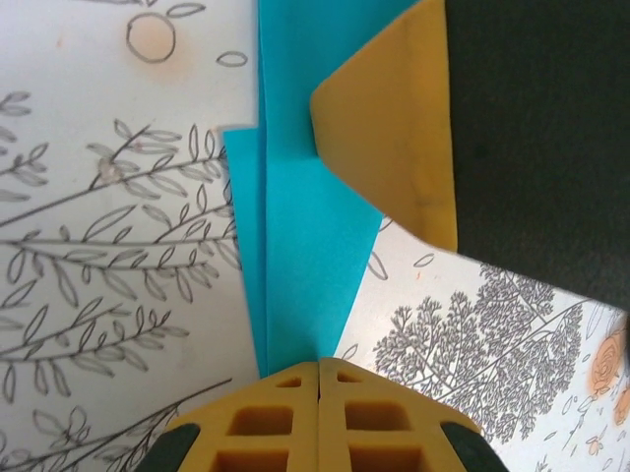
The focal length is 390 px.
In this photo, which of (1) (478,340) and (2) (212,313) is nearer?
(2) (212,313)

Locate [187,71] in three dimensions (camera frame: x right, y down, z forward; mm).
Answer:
(-23, -31, 71)

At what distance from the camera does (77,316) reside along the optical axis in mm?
68

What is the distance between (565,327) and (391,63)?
0.150 metres

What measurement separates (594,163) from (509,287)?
9.6 centimetres

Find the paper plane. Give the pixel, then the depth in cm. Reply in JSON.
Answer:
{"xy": [305, 246], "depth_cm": 8.8}

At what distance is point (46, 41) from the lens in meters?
0.061

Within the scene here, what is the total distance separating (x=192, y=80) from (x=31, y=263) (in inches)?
1.67

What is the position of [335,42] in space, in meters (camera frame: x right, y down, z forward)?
(0.005, -0.042, 0.084)

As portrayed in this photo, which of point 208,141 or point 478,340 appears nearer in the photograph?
point 208,141

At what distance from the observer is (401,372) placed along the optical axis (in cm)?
11.1

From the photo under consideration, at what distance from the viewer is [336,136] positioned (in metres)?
0.075

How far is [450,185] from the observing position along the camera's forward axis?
5.5cm

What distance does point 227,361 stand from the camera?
0.084m

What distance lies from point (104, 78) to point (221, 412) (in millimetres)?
61

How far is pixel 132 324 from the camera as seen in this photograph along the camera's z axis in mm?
73

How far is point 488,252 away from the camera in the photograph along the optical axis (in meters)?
0.057

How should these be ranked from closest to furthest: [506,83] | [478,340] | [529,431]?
[506,83]
[478,340]
[529,431]
